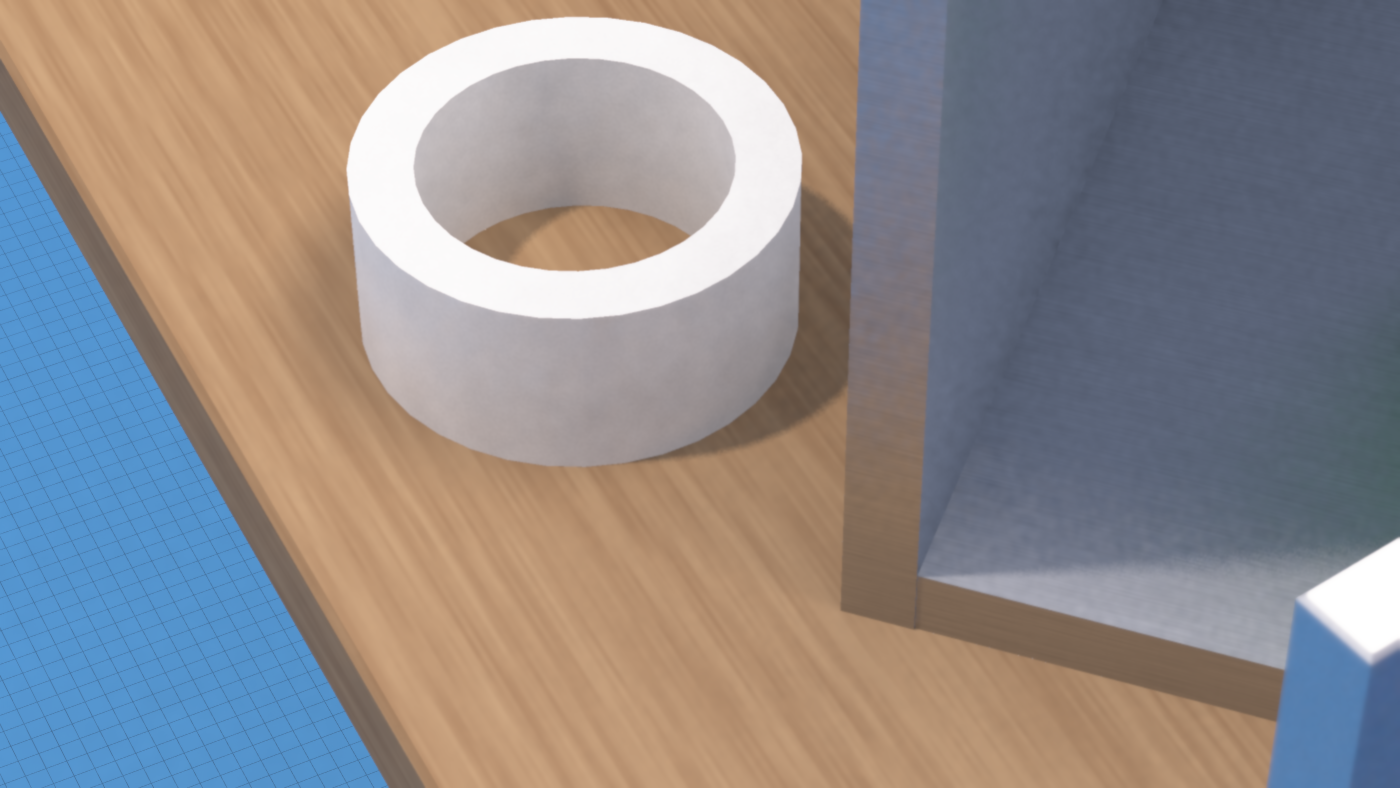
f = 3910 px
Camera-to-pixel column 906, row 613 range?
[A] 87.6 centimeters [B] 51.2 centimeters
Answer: A
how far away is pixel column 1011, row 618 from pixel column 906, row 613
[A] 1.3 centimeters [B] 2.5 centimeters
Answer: B
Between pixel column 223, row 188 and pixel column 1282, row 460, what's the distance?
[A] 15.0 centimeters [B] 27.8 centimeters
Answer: B
